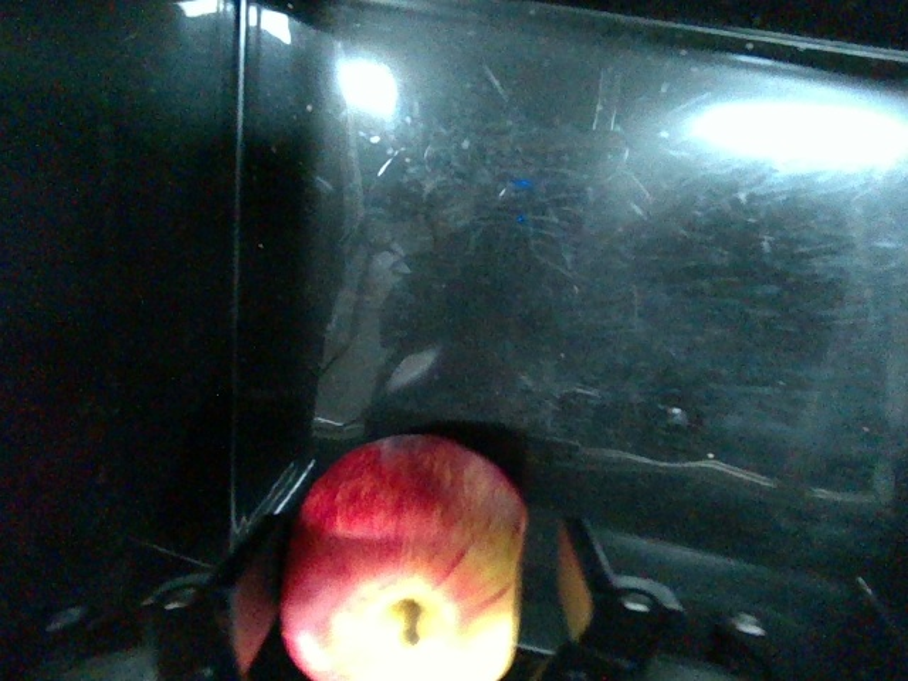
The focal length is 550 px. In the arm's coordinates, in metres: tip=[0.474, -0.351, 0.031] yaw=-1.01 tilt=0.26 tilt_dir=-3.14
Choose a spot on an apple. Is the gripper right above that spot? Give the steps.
Apple: pixel (405, 561)
Going straight down, the gripper lands at: (424, 554)
Offset right in the picture ≈ 0.001 m
Offset up in the picture ≈ 0.019 m
Picture right, in the arm's axes = (cos(yaw), sin(yaw)) = (cos(-1.01), sin(-1.01)) = (0.532, -0.847)
Picture up, in the arm's axes = (-sin(yaw), cos(yaw)) = (0.847, 0.532)
Move = offset right · picture right + offset up · picture up = 0.001 · (0.532, -0.847) + 0.019 · (0.847, 0.532) = (0.017, 0.009) m
Target = tip + move = (0.474, -0.351) + (0.017, 0.009) = (0.491, -0.342) m
Length of the move = √(0.017² + 0.009²) = 0.019 m
Lined up (within 0.02 m)? 0.019 < 0.02, so yes
